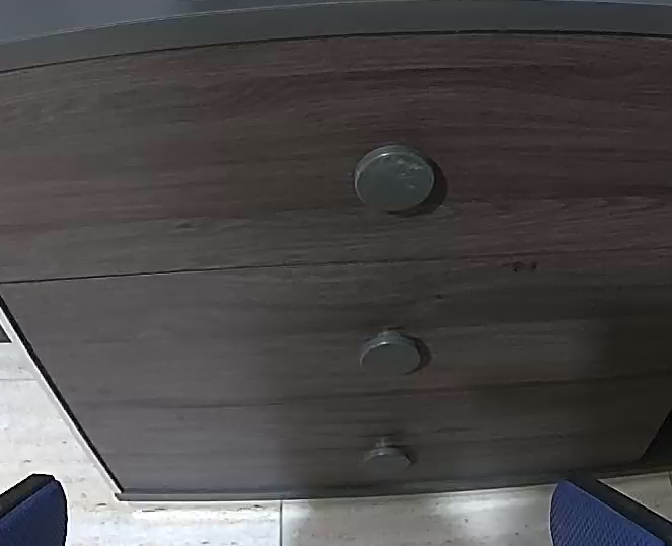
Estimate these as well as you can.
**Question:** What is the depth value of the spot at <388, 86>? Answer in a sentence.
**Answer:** In this image, the depth of the spot at <388, 86> is roughly 392 mm.

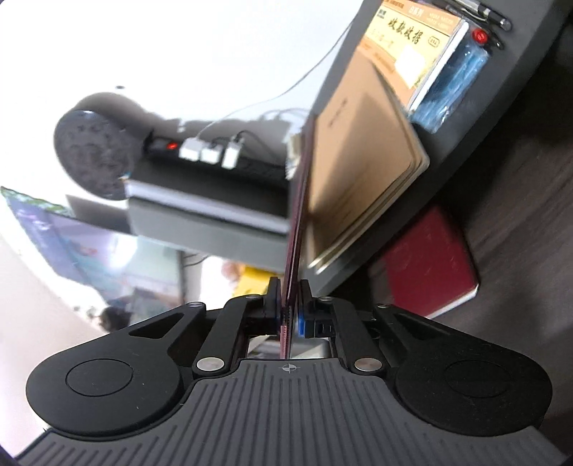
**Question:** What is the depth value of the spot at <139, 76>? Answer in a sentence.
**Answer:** In this image, the depth of the spot at <139, 76> is roughly 500 mm.

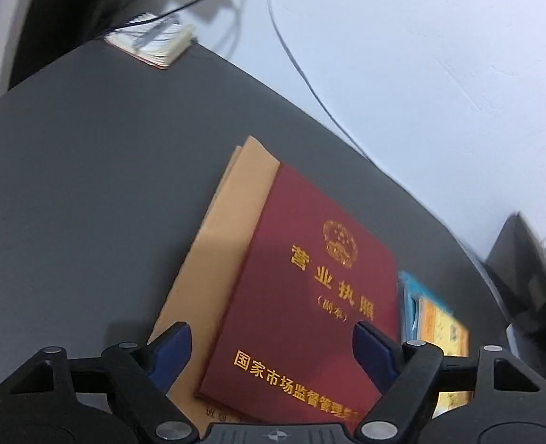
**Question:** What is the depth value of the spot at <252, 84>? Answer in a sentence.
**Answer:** In this image, the depth of the spot at <252, 84> is roughly 451 mm.

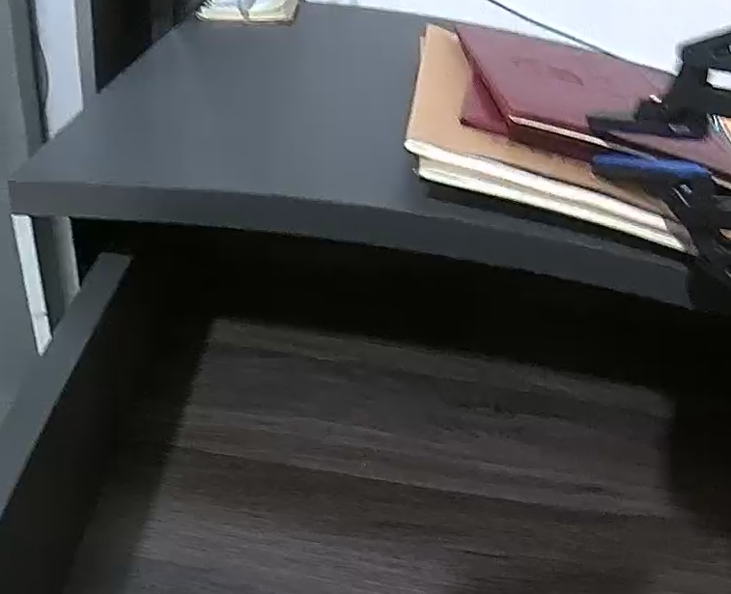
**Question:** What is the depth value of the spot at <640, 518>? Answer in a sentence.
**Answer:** In this image, the depth of the spot at <640, 518> is roughly 373 mm.

